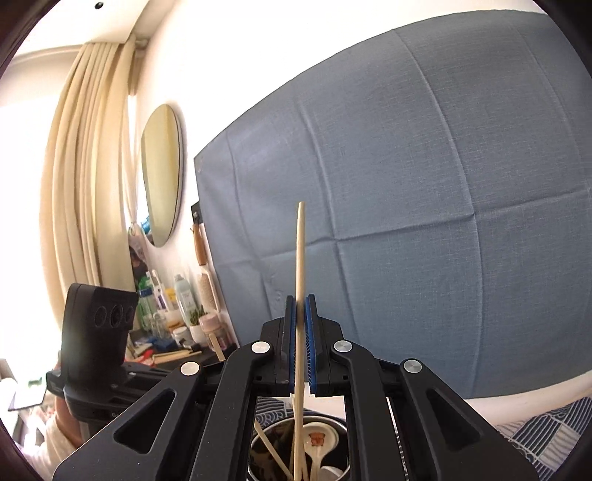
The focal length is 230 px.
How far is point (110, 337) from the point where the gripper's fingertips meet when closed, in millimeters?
161

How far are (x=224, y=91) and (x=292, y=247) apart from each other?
43.6 cm

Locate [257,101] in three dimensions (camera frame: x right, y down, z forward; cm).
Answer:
(-7.8, -29.8, 39.7)

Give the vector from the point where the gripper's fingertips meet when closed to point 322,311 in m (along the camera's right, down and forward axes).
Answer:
(0.046, 0.077, 0.255)

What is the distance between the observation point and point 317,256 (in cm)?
37.2

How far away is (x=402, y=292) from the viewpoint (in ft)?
0.955

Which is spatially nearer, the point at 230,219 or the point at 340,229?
the point at 340,229

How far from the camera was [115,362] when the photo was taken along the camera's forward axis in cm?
13.8

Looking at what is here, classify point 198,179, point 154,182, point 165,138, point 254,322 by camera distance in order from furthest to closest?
1. point 154,182
2. point 165,138
3. point 198,179
4. point 254,322

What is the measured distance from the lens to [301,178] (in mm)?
367

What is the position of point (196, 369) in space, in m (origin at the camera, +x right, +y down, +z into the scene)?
(-0.034, 0.042, 0.065)

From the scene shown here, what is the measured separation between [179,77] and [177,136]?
284 mm

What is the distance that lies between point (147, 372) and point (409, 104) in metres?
0.434

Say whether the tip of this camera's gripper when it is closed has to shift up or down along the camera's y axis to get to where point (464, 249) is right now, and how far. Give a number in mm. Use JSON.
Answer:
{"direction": "up", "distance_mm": 33}

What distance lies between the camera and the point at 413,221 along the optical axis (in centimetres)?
26.7

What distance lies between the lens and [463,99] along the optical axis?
18.5 centimetres

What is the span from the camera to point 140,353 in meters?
0.553

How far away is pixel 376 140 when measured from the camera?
0.912ft

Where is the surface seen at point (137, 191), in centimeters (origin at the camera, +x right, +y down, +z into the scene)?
(-86.6, -30.0, 100.5)

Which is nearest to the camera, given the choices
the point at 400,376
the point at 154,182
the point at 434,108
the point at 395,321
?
the point at 400,376

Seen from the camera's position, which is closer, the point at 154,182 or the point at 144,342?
the point at 144,342

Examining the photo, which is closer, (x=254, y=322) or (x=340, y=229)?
(x=340, y=229)

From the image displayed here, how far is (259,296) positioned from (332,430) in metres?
0.348

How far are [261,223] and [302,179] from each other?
127 millimetres

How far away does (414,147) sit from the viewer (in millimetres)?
248

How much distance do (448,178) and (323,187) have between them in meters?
0.187

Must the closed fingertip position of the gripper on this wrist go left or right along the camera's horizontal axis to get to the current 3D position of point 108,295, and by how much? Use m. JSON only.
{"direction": "left", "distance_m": 0.148}
